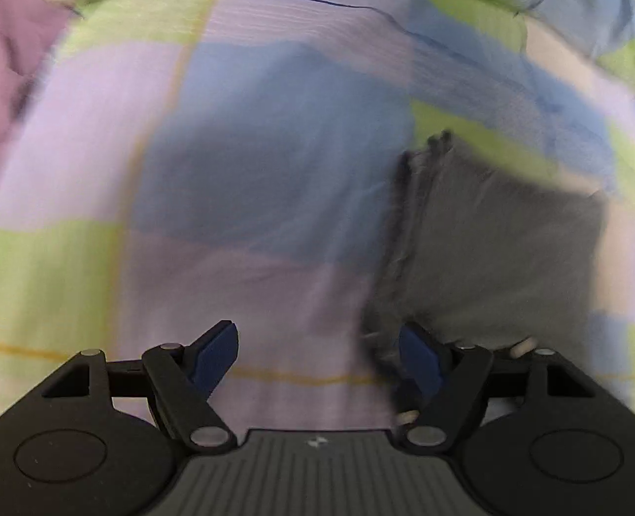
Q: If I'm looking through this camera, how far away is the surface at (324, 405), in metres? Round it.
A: I'd estimate 0.17 metres.
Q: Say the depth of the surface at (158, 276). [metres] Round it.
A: The surface at (158, 276) sits about 0.16 metres away.
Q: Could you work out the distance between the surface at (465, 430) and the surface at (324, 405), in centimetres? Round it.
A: Around 12 centimetres.
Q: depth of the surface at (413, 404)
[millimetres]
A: 188 millimetres from the camera.
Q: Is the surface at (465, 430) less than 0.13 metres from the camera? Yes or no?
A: Yes.
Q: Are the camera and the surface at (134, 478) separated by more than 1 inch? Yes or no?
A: Yes.
